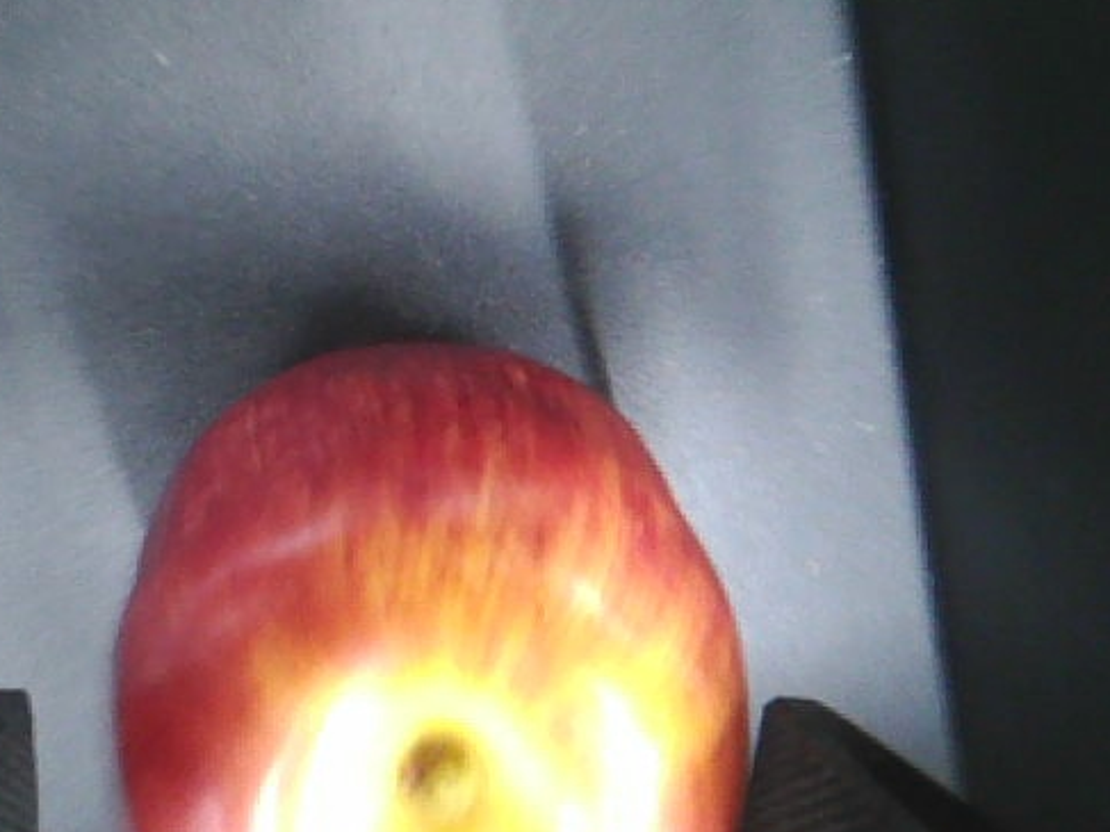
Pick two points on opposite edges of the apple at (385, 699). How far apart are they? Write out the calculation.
Real span ≈ 6.6 cm
Opposite edges: (117, 699), (744, 699)
Apparent span = 744 - 117 = 627 px
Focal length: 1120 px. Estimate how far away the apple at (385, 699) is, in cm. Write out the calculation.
Depth = focal length * real span / apparent span = 1120 * 6.6 / 627 = 11.8 cm
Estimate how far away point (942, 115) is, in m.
0.15
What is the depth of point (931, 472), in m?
0.17
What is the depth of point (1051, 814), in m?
0.18
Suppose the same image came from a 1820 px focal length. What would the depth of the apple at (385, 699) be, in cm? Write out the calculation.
Depth = focal length * real span / apparent span = 1820 * 6.6 / 627 = 19.2 cm
